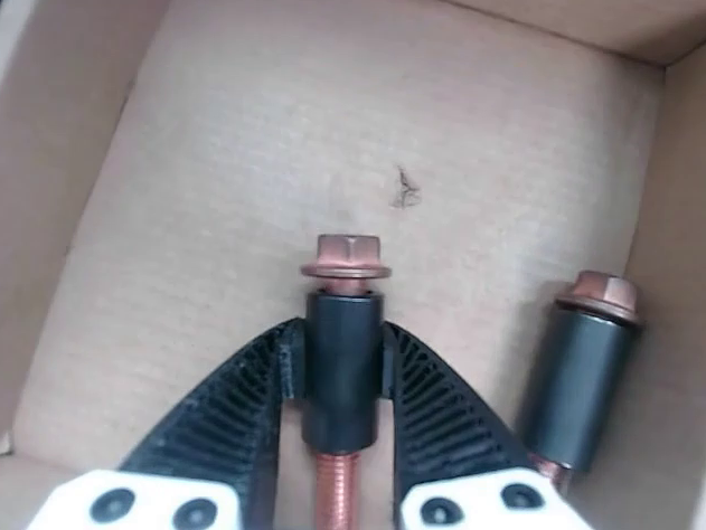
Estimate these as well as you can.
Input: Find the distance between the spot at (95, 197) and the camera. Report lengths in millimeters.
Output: 145 mm
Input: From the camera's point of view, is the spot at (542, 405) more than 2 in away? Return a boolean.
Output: true
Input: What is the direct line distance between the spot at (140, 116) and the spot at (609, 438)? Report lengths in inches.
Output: 6.0 in
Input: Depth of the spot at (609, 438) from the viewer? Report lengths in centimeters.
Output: 12.9 cm
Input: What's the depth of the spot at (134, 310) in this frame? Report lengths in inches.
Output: 5.6 in
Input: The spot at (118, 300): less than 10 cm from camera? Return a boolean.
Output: false
